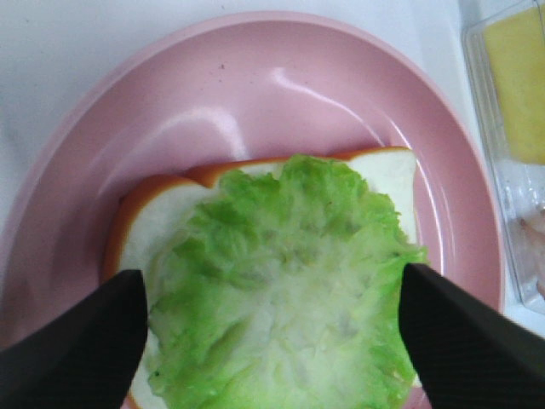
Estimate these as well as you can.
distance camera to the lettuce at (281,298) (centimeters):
15.5
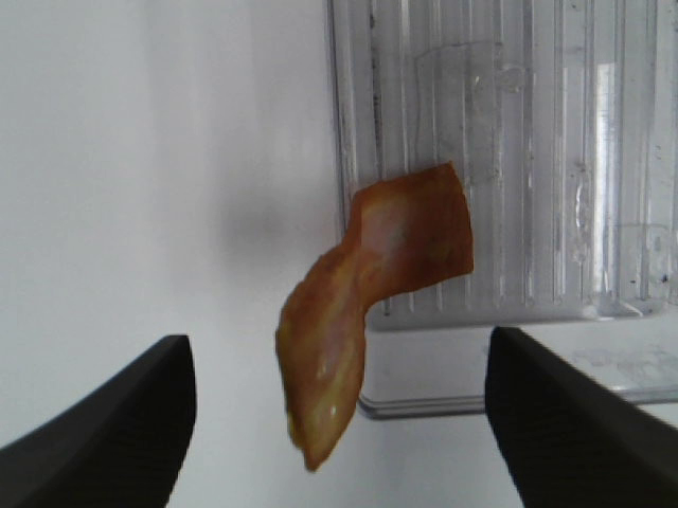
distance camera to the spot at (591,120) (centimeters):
19.5
